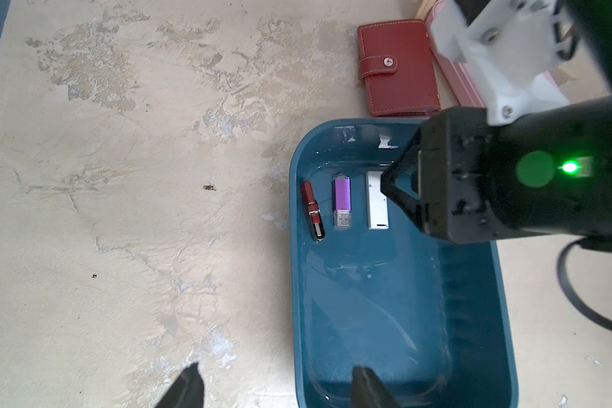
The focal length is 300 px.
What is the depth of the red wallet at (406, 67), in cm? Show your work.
Physical span ~ 8.0 cm
Edge pixels: (359, 75), (433, 64)
Span in pixels = sqrt((433 - 359)**2 + (75 - 64)**2) = 75 px
Depth = focal length * physical span / span in pixels = 300 * 8.0 / 75 = 32.0 cm
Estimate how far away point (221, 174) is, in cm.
31.3
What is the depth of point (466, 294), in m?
0.27
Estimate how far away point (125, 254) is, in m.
0.29
